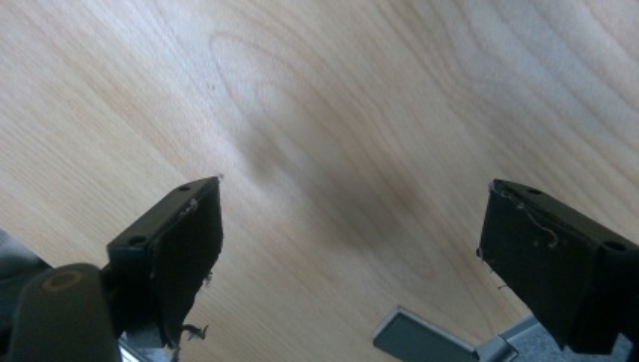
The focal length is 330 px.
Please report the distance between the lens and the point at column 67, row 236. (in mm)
That's 140mm.
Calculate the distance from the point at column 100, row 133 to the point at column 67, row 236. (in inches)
The distance is about 2.0in.
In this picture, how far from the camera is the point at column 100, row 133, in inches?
4.9in or so.
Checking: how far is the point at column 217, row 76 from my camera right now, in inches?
Looks like 4.5in.
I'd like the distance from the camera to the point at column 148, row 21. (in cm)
That's 11.0cm.
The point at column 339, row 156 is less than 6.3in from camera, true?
Yes
